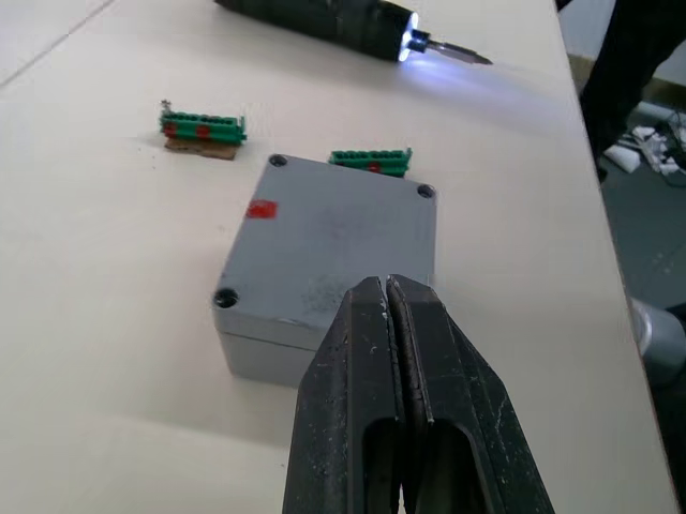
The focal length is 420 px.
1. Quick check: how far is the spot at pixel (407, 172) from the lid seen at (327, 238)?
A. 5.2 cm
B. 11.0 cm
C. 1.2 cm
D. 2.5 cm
B.
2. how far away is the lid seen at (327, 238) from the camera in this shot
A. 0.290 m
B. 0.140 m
B.
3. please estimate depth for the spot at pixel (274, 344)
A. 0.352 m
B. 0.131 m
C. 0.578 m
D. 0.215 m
B.
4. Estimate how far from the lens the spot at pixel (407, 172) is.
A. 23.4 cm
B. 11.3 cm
A.
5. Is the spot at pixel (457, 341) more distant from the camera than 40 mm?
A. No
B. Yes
B.
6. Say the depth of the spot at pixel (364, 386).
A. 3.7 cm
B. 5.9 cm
B.
